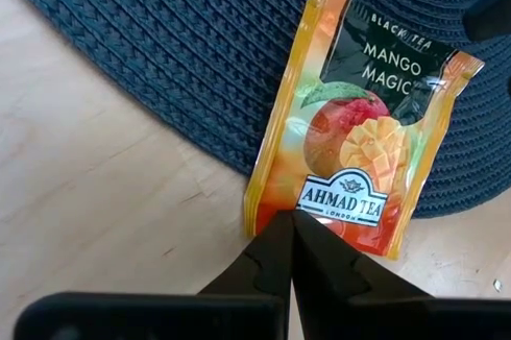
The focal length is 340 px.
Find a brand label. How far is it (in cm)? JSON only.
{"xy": [340, 198], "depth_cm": 11.1}
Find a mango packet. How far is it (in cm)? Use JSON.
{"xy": [374, 80], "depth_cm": 10.6}
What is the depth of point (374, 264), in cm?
7.0
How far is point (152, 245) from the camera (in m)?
0.093
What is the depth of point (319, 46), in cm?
10.3
